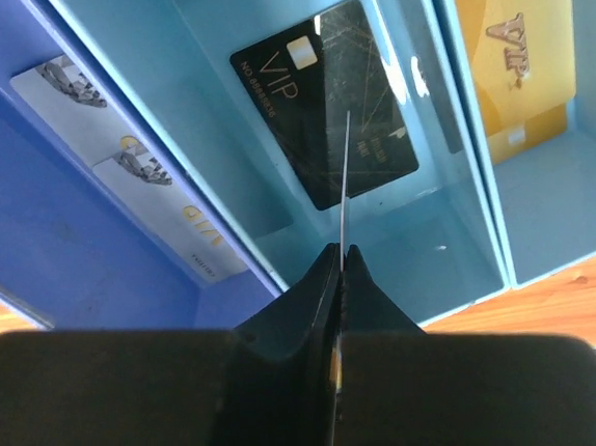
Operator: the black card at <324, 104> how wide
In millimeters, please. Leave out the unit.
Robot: 53
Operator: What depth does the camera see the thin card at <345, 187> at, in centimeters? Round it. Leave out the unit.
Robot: 21
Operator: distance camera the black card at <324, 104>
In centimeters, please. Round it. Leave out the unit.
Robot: 19
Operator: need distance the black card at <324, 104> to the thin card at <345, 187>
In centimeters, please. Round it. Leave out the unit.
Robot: 4
